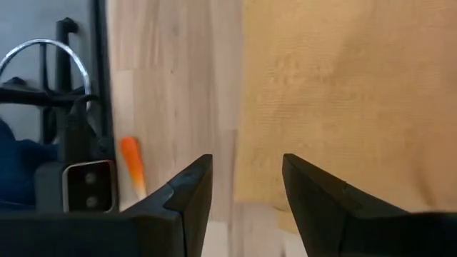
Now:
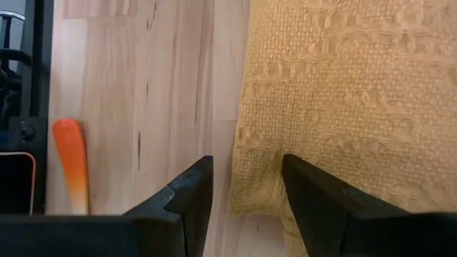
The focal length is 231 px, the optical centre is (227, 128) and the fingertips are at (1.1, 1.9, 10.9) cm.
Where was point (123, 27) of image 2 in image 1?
[156, 74]
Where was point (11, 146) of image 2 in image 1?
[93, 157]
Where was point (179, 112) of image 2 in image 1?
[197, 127]
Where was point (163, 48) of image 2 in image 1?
[183, 86]
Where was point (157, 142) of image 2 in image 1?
[185, 147]
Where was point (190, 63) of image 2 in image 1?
[201, 95]
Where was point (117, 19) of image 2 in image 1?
[151, 69]
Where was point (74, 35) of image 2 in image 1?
[125, 81]
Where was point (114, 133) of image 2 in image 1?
[157, 143]
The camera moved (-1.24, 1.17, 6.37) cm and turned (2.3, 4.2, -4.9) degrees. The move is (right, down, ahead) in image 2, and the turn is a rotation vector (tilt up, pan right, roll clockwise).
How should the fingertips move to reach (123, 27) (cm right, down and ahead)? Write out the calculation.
Match in image 1: (156, 74)
Lens distortion: small
Without the rotation = (156, 74) rotated by (-2.3, -4.2, 4.9) degrees = (142, 76)
Parallax in y = 76 - 27 = 49 px
Pixels from centre = 76 - 128 = -52 px
Depth = (focal length * move down - pixels from centre * move ahead) / parallax = (231 * 1.17 - (-52) * 6.37) / 49 = (270.27 - (-331.24)) / 49 = 601.51 / 49 = 12.3 cm
Right of the camera = (x - centre x) * depth / focal length = (123 - 227) * 12.3 / 231 = -5.5 cm
Down from the camera = (y - centre y) * depth / focal length = (27 - 128) * 12.3 / 231 = -5.4 cm
From the fingertips = (right, down, depth) - fingertips = (-5.5, -5.4, 12.3) - (1.1, 1.9, 10.9) = (-6.6, -7.3, 1.4) cm
Between the fingers? no
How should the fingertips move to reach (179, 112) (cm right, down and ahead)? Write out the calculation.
Match in image 1: (197, 127)
Lens distortion: small
Without the rotation = (197, 127) rotated by (-2.3, -4.2, 4.9) degrees = (179, 133)
Parallax in y = 133 - 112 = 21 px
Pixels from centre = 133 - 128 = 5 px
Depth = (focal length * move down - pixels from centre * move ahead) / parallax = (231 * 1.17 - 5 * 6.37) / 21 = (270.27 - 31.85) / 21 = 238.42 / 21 = 11.4 cm
Right of the camera = (x - centre x) * depth / focal length = (179 - 227) * 11.4 / 231 = -2.4 cm
Down from the camera = (y - centre y) * depth / focal length = (112 - 128) * 11.4 / 231 = -0.8 cm
From the fingertips = (right, down, depth) - fingertips = (-2.4, -0.8, 11.4) - (1.1, 1.9, 10.9) = (-3.5, -2.7, 0.5) cm
Between the fingers? no
